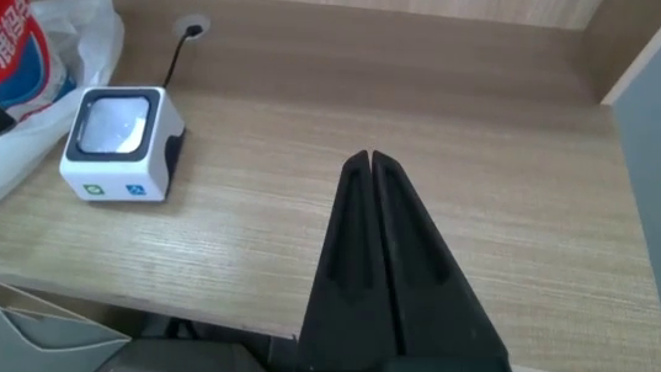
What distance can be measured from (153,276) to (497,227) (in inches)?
14.22

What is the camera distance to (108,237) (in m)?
0.423

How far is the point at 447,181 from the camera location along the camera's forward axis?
1.506 ft

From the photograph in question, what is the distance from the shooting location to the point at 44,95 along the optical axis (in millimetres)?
491

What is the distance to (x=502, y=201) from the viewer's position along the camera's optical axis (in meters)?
0.448

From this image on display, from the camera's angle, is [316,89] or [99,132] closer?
[99,132]

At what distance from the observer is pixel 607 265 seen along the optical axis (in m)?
0.412

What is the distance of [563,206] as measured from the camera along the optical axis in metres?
0.445

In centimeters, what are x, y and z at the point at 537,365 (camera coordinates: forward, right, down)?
(36.1, 18.8, 16.3)

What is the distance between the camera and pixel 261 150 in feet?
1.578

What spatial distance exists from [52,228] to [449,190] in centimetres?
43.4

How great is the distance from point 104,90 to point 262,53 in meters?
0.217

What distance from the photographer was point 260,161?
1.550 ft

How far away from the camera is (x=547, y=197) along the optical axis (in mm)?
450

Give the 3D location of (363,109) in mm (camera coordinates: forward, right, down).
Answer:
(515, 43, -99)

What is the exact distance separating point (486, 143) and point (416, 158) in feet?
0.299

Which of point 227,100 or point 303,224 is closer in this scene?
point 303,224

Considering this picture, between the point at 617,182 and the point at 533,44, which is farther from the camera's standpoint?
the point at 533,44

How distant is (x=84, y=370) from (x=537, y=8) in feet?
4.073

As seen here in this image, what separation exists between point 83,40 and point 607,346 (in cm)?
67.1

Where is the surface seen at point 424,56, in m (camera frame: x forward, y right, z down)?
(0.566, 0.132, -0.183)
